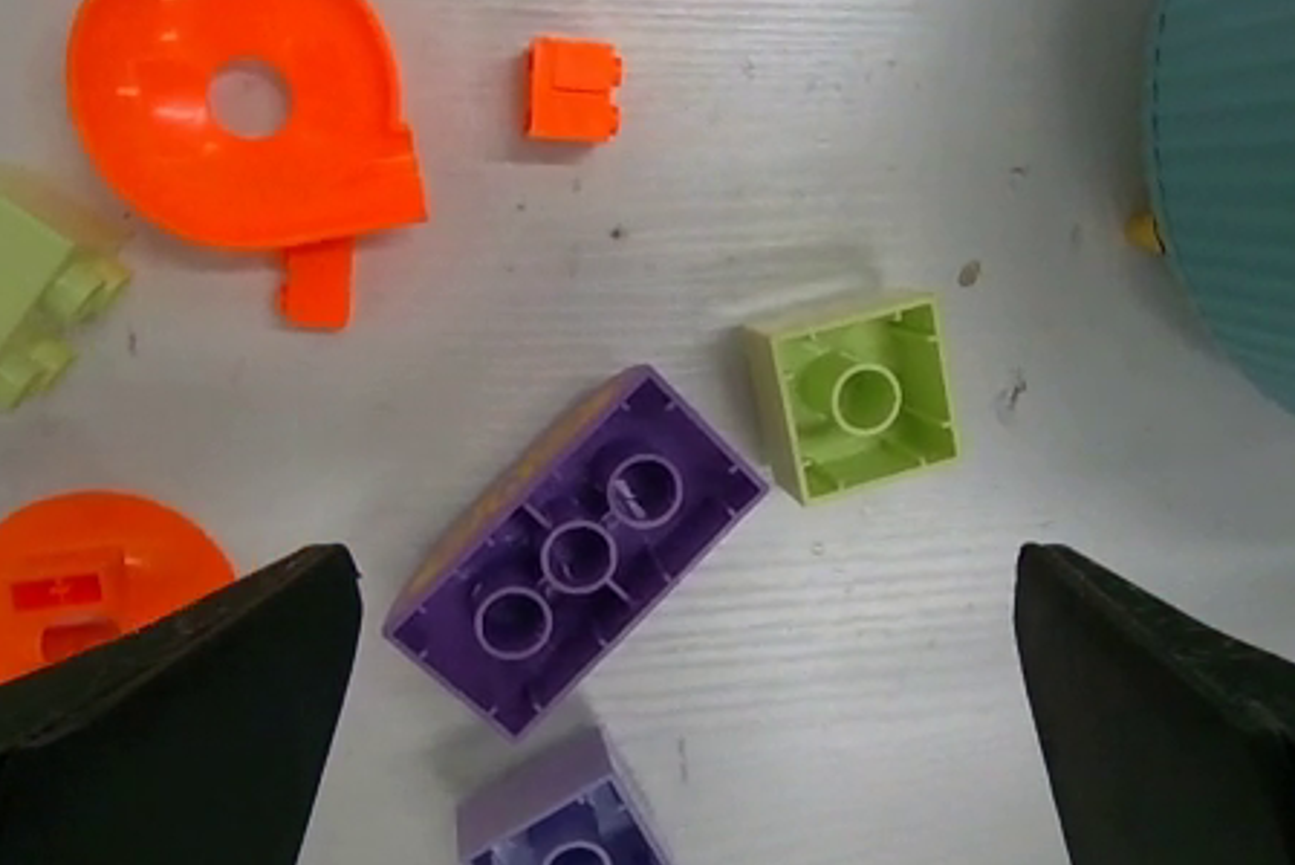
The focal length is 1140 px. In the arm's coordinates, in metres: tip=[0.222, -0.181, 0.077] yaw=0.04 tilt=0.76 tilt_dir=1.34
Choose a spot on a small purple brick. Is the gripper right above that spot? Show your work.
Small purple brick: pixel (565, 851)
Where the gripper would land: (620, 497)
Offset right in the image ≈ -0.012 m
Offset up in the image ≈ -0.069 m
Image right, in the arm's axes = (cos(yaw), sin(yaw)) = (cos(0.04), sin(0.04)) = (0.999, 0.040)
Image up, in the arm's axes = (-sin(yaw), cos(yaw)) = (-0.040, 0.999)
Move = offset right · image right + offset up · image up = -0.012 · (0.999, 0.040) + (-0.069) · (-0.040, 0.999) = (-0.009, -0.069) m
Target = tip + move = (0.222, -0.181) + (-0.009, -0.069) = (0.213, -0.250) m
Distance to move = √((-0.009)² + (-0.069)²) = 0.070 m
Lined up (within 0.02 m)? 0.070 ≥ 0.02, so no
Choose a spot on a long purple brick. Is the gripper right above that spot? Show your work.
Long purple brick: pixel (576, 548)
Where the gripper would land: (620, 497)
Offset right in the image ≈ -0.007 m
Offset up in the image ≈ -0.010 m
Image right, in the arm's axes = (cos(yaw), sin(yaw)) = (cos(0.04), sin(0.04)) = (0.999, 0.040)
Image up, in the arm's axes = (-sin(yaw), cos(yaw)) = (-0.040, 0.999)
Move = offset right · image right + offset up · image up = -0.007 · (0.999, 0.040) + (-0.010) · (-0.040, 0.999) = (-0.007, -0.010) m
Target = tip + move = (0.222, -0.181) + (-0.007, -0.010) = (0.215, -0.191) m
Distance to move = √((-0.007)² + (-0.010)²) = 0.012 m
Lined up (within 0.02 m)? 0.012 < 0.02, so yes
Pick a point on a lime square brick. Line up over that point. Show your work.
Lime square brick: pixel (854, 394)
Where the gripper would land: (620, 497)
Offset right in the image ≈ 0.044 m
Offset up in the image ≈ 0.016 m
Image right, in the arm's axes = (cos(yaw), sin(yaw)) = (cos(0.04), sin(0.04)) = (0.999, 0.040)
Image up, in the arm's axes = (-sin(yaw), cos(yaw)) = (-0.040, 0.999)
Move = offset right · image right + offset up · image up = 0.044 · (0.999, 0.040) + 0.016 · (-0.040, 0.999) = (0.043, 0.018) m
Target = tip + move = (0.222, -0.181) + (0.043, 0.018) = (0.265, -0.163) m
Distance to move = √(0.043² + 0.018²) = 0.047 m
Already lined up (within 0.02 m)? 0.047 ≥ 0.02, so no
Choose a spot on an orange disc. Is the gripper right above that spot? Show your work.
Orange disc: pixel (79, 585)
Where the gripper would land: (620, 497)
Offset right in the image ≈ -0.087 m
Offset up in the image ≈ -0.010 m
Image right, in the arm's axes = (cos(yaw), sin(yaw)) = (cos(0.04), sin(0.04)) = (0.999, 0.040)
Image up, in the arm's axes = (-sin(yaw), cos(yaw)) = (-0.040, 0.999)
Move = offset right · image right + offset up · image up = -0.087 · (0.999, 0.040) + (-0.010) · (-0.040, 0.999) = (-0.087, -0.013) m
Target = tip + move = (0.222, -0.181) + (-0.087, -0.013) = (0.135, -0.194) m
Distance to move = √((-0.087)² + (-0.013)²) = 0.088 m
Lined up (within 0.02 m)? 0.088 ≥ 0.02, so no
